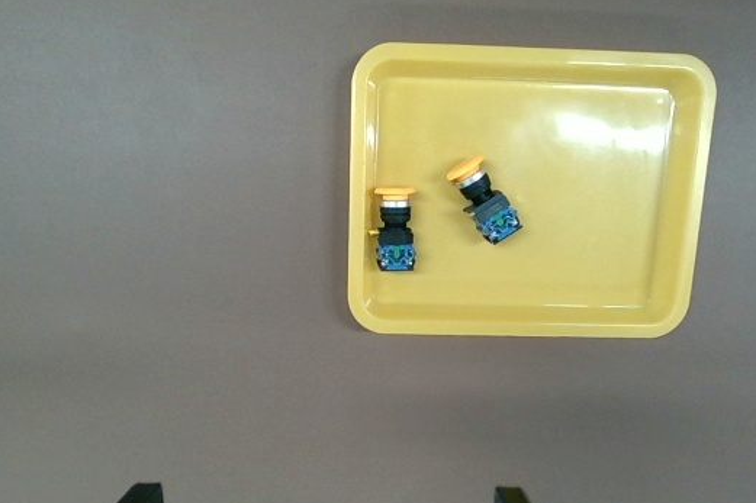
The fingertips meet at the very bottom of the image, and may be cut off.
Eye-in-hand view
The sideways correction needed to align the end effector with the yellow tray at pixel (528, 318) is 17 centimeters to the right.
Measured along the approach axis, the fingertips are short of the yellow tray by 40 centimeters.
